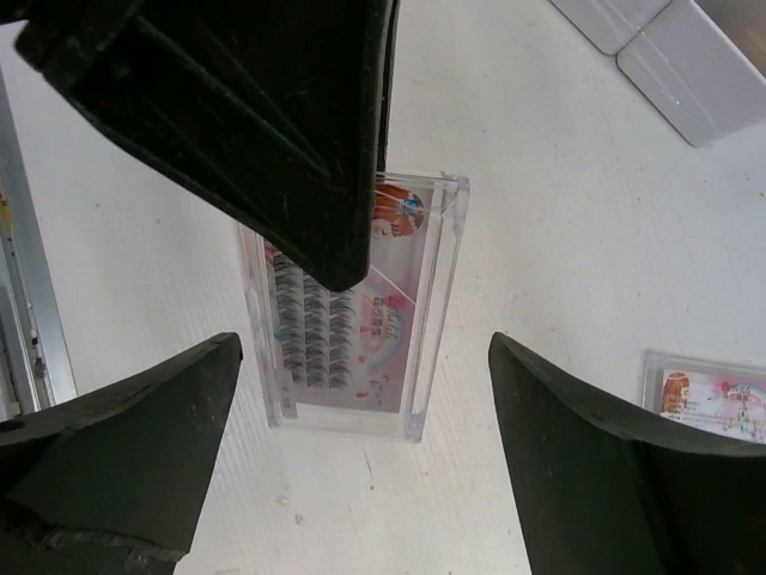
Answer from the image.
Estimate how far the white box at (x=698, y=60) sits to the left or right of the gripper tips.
right 0.199 m
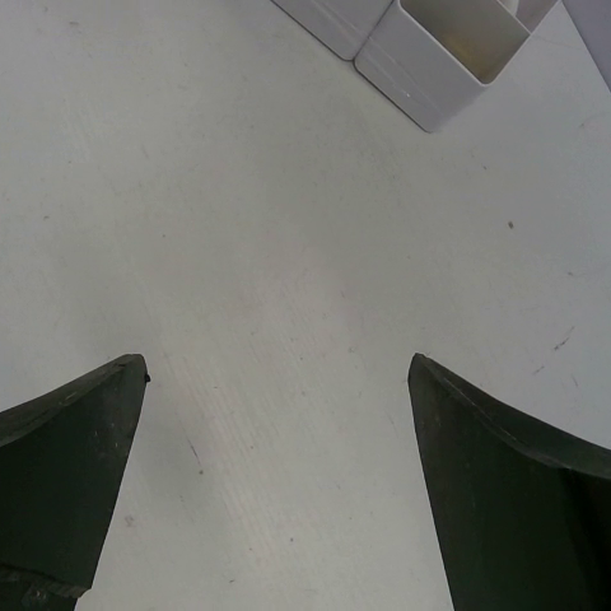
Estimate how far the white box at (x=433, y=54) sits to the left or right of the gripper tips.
right 0.104 m
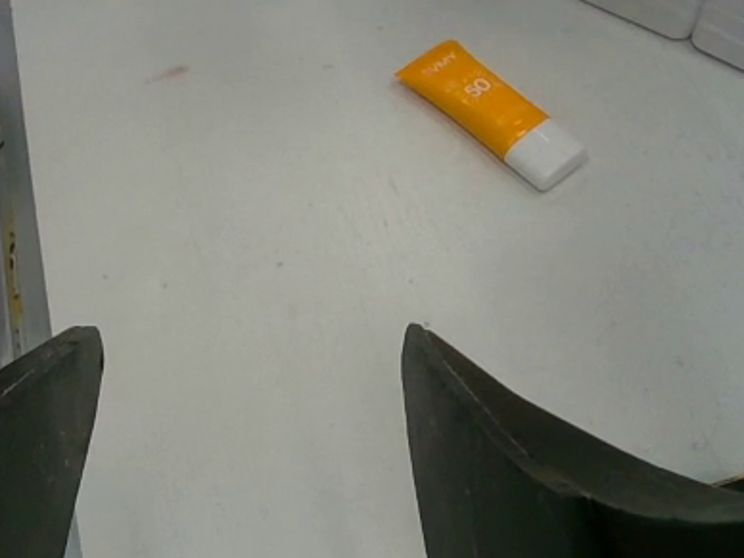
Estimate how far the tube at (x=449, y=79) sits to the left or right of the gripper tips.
right 0.101 m
